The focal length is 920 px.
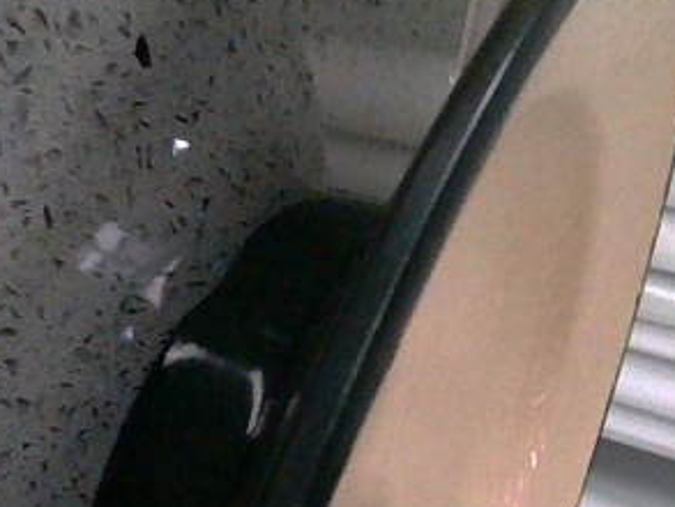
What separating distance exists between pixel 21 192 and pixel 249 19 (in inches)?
1.97

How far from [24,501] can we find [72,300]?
0.026m

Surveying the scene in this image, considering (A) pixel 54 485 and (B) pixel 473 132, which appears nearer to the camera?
(B) pixel 473 132

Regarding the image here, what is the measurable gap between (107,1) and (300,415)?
66 mm

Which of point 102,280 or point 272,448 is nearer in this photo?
point 272,448

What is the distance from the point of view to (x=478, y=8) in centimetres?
23.2

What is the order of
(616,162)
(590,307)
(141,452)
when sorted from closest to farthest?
(141,452) → (616,162) → (590,307)

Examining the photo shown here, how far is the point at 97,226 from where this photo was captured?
114mm

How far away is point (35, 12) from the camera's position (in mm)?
98

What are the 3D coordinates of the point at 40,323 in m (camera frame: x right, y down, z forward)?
(-0.035, 0.008, 0.108)

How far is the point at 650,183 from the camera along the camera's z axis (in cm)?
20.5

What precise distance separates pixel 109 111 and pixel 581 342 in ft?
0.500

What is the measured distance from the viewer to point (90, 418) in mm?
121

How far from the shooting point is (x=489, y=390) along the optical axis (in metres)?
0.219

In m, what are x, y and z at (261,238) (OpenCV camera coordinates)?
(-0.013, -0.002, 0.151)

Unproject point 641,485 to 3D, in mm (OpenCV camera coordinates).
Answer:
(203, 154, 604)

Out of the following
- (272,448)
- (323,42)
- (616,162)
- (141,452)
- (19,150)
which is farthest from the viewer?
(616,162)

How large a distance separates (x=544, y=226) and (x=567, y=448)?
75mm

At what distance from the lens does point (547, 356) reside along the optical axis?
0.227 m

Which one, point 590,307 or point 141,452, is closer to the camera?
point 141,452

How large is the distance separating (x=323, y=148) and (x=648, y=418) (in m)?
0.471

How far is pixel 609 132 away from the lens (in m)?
0.180

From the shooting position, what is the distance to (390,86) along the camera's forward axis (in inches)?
7.57
